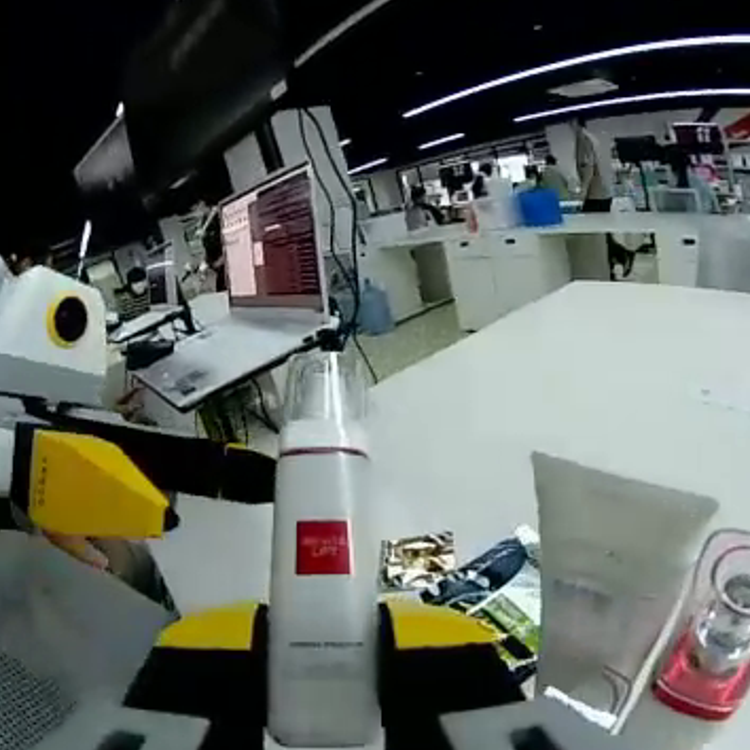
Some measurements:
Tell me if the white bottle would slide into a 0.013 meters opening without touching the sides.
no

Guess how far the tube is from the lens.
I'd say 0.11 meters.

